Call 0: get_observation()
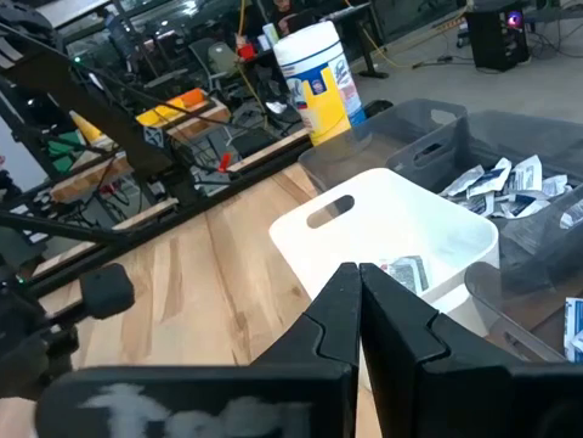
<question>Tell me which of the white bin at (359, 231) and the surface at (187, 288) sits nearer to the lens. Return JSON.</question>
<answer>{"answer": "white bin at (359, 231)"}</answer>
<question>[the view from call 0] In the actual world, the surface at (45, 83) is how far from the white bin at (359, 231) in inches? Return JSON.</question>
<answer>{"answer_in": 17.1}</answer>
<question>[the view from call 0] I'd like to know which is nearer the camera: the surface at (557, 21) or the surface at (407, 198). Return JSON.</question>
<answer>{"answer": "surface at (407, 198)"}</answer>
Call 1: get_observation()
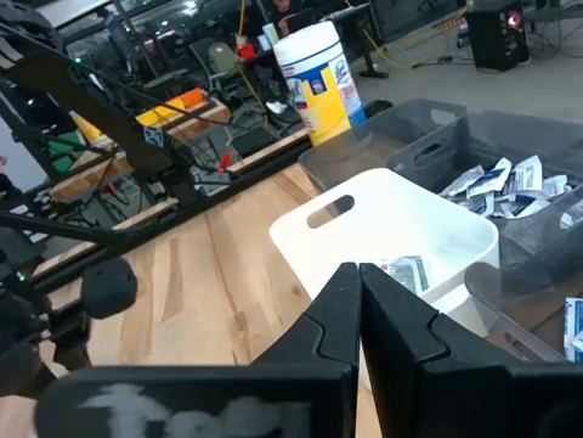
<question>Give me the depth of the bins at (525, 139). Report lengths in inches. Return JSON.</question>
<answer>{"answer_in": 14.8}</answer>
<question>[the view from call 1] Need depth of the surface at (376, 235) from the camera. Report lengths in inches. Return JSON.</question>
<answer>{"answer_in": 17.0}</answer>
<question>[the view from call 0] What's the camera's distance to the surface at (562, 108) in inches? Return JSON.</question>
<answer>{"answer_in": 88.9}</answer>
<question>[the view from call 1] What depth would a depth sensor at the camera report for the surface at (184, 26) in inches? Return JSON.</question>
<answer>{"answer_in": 156.0}</answer>
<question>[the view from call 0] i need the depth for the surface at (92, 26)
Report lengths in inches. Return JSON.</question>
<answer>{"answer_in": 155.7}</answer>
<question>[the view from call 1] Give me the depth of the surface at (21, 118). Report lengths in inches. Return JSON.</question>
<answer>{"answer_in": 76.5}</answer>
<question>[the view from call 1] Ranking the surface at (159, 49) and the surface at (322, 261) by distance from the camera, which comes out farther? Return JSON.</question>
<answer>{"answer": "surface at (159, 49)"}</answer>
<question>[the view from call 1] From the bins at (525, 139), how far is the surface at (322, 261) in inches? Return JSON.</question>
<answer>{"answer_in": 9.5}</answer>
